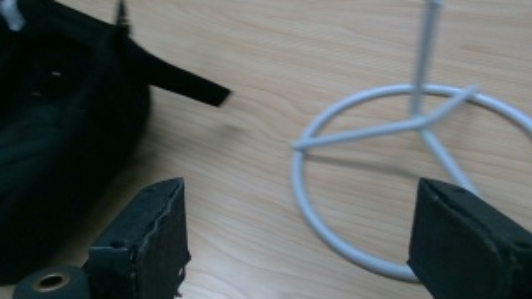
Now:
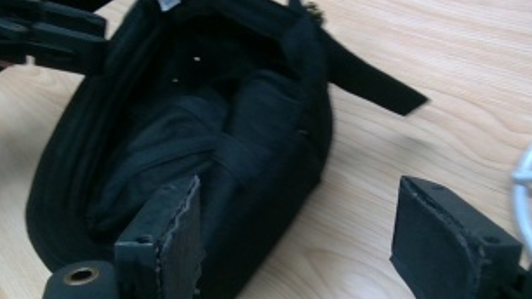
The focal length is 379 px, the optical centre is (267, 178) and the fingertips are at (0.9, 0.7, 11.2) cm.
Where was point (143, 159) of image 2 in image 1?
out of view
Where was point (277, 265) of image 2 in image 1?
[95, 228]
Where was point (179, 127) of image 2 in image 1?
[30, 132]
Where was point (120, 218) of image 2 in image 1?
out of view
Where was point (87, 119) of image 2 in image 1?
out of view
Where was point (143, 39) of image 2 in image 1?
out of view
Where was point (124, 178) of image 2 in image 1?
out of view
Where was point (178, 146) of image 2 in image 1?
[26, 148]
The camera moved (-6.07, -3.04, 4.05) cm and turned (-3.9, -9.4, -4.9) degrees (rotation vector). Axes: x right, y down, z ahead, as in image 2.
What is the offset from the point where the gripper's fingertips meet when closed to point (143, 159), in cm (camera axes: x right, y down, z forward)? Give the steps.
Same point in image 1: out of view, so can't triangulate
Depth ≈ 21.9 cm
Right of the camera = (x − centre x) × depth ÷ focal length = (143 − 267) × 21.9 ÷ 379 = -7.2 cm
Down from the camera = (y − centre y) × depth ÷ focal length = (159 − 178) × 21.9 ÷ 379 = -1.1 cm
From the fingertips = (right, down, depth) − fingertips = (-7.2, -1.1, 21.9) − (0.9, 0.7, 11.2) = (-8.1, -1.8, 10.7) cm
Would closing now pinch that exact spot? no
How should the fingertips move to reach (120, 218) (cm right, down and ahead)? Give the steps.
Same point in image 1: out of view, so can't triangulate
Depth ≈ 21.4 cm
Right of the camera = (x − centre x) × depth ÷ focal length = (120 − 267) × 21.4 ÷ 379 = -8.3 cm
Down from the camera = (y − centre y) × depth ÷ focal length = (218 − 178) × 21.4 ÷ 379 = 2.3 cm
From the fingertips = (right, down, depth) − fingertips = (-8.3, 2.3, 21.4) − (0.9, 0.7, 11.2) = (-9.2, 1.6, 10.2) cm
Would closing now pinch that exact spot? no
